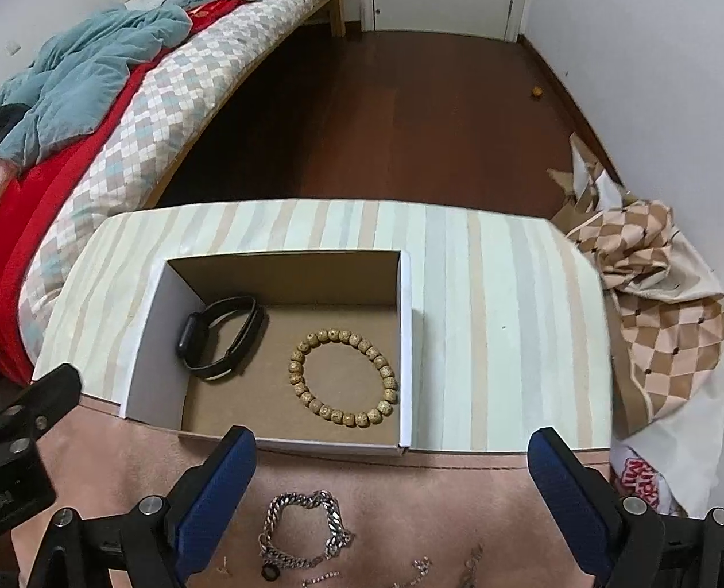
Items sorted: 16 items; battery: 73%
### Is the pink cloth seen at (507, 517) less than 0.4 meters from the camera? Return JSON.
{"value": true}

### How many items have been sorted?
16 items have been sorted.

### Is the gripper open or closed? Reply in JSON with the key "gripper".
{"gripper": "open"}

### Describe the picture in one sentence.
A gripper is over a table with a striped cover, where an open box holds a black wristband and a beaded bracelet, with silver chains lying in front of it and a bed to the left.

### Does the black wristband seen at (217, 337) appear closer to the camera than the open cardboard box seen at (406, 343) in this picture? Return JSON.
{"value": false}

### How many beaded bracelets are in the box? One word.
One

